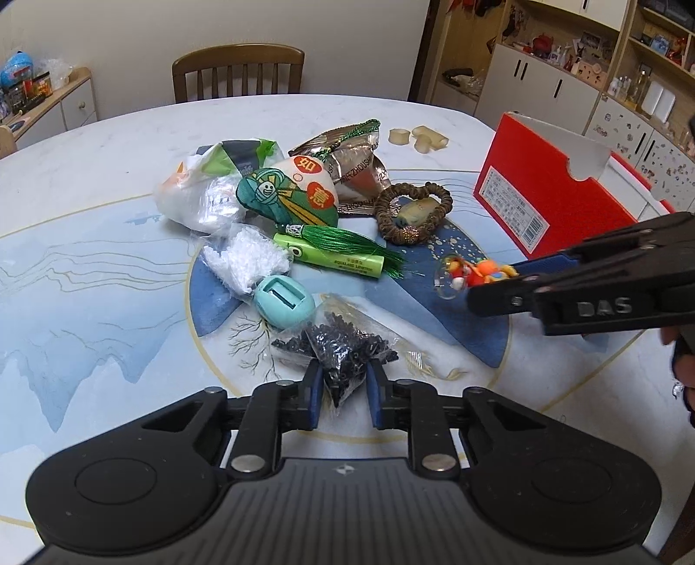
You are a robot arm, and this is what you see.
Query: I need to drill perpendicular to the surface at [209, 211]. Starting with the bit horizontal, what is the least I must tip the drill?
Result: 48°.
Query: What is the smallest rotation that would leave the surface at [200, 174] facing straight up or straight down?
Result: 63°.
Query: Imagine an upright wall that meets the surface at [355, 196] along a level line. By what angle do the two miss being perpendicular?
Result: 82°.
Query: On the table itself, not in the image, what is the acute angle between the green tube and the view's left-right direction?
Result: 10°.
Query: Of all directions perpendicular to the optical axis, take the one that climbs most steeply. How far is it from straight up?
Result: 48°.
